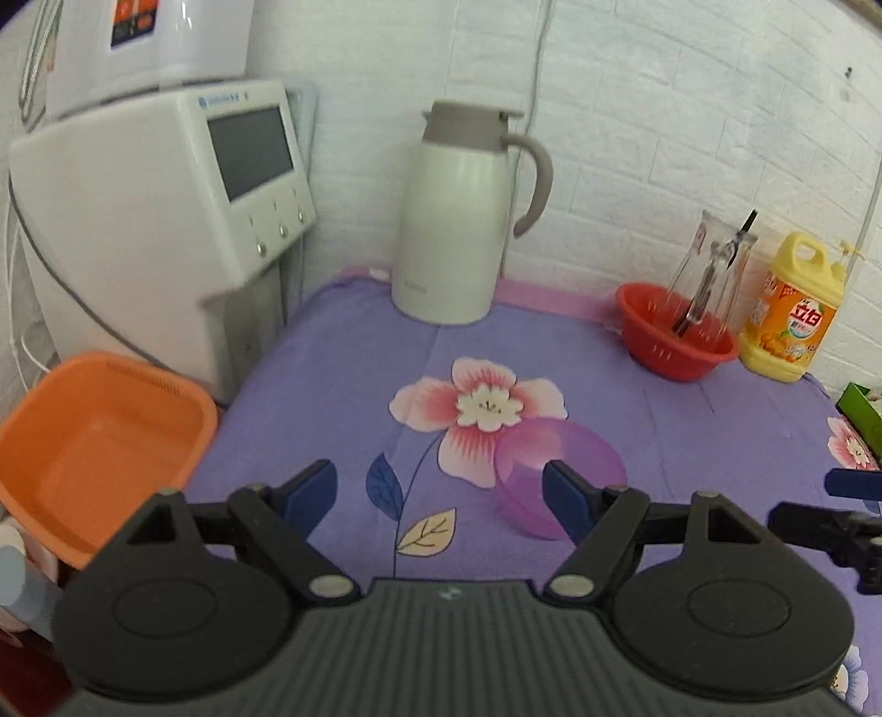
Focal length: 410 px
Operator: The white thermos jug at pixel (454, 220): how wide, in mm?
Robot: 145 mm, roughly.
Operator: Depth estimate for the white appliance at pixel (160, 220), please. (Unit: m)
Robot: I'd say 0.322 m.
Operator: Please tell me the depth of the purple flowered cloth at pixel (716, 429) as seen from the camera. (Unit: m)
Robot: Maybe 0.408 m.
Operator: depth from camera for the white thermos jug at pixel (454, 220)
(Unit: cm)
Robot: Roughly 42.2 cm.
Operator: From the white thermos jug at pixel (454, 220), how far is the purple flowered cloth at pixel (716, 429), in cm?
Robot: My estimate is 38.5 cm.
